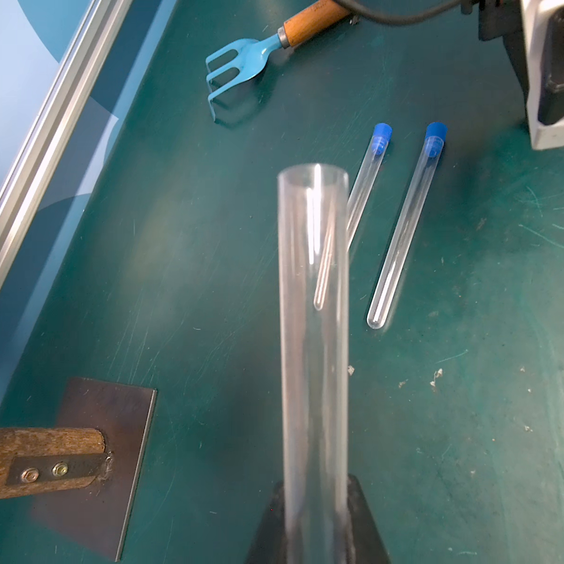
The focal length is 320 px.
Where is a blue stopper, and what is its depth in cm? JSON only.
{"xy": [435, 130], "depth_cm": 24.7}
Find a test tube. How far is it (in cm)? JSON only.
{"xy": [385, 290], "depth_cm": 24.0}
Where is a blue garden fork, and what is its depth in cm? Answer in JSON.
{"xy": [297, 32], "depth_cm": 33.4}
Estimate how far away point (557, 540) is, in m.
0.170
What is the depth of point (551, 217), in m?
0.210
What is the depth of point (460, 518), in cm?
18.8
